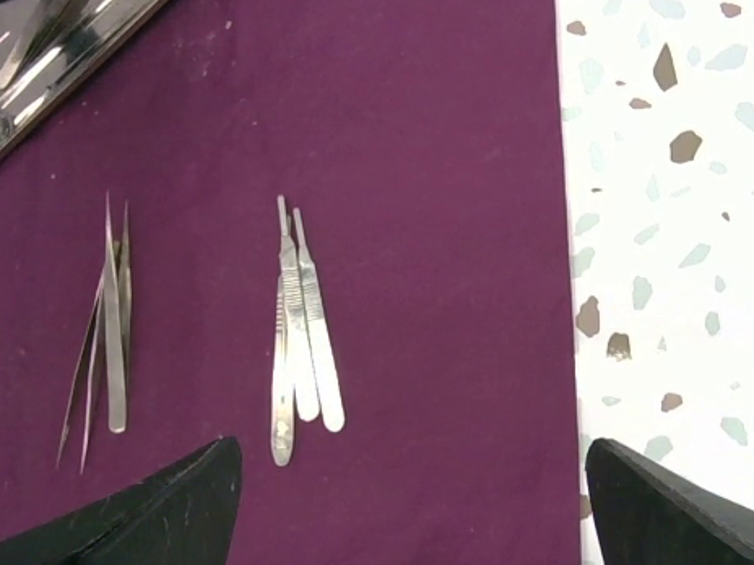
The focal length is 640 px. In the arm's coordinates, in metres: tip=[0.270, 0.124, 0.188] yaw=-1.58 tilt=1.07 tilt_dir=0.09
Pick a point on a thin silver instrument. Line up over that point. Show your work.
Thin silver instrument: at (325, 367)
Where the gripper would land: (481, 478)
Offset right in the picture ≈ -0.080 m
Offset up in the picture ≈ 0.058 m
Picture right, in the arm's axes = (cos(yaw), sin(yaw)) = (cos(-1.58), sin(-1.58)) = (-0.009, -1.000)
Picture up, in the arm's axes = (-sin(yaw), cos(yaw)) = (1.000, -0.009)
Move = offset right * picture right + offset up * picture up = -0.080 * (-0.009, -1.000) + 0.058 * (1.000, -0.009) = (0.059, 0.079) m
Goal = tip + move = (0.270, 0.124) + (0.059, 0.079) = (0.329, 0.203) m
Length of the move = sqrt(0.059^2 + 0.079^2) = 0.099 m
Lined up to begin with (within 0.02 m)? 0.099 >= 0.02, so no
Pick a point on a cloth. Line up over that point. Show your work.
Cloth: at (411, 547)
Where the gripper would land: (481, 478)
Offset right in the picture ≈ -0.036 m
Offset up in the picture ≈ -0.033 m
Picture right, in the arm's axes = (cos(yaw), sin(yaw)) = (cos(-1.58), sin(-1.58)) = (-0.009, -1.000)
Picture up, in the arm's axes = (-sin(yaw), cos(yaw)) = (1.000, -0.009)
Move = offset right * picture right + offset up * picture up = -0.036 * (-0.009, -1.000) + (-0.033) * (1.000, -0.009) = (-0.033, 0.036) m
Goal = tip + move = (0.270, 0.124) + (-0.033, 0.036) = (0.237, 0.160) m
Length of the move = sqrt((-0.033)^2 + 0.036^2) = 0.049 m
Lined up to begin with (within 0.02 m)? 0.049 >= 0.02, so no
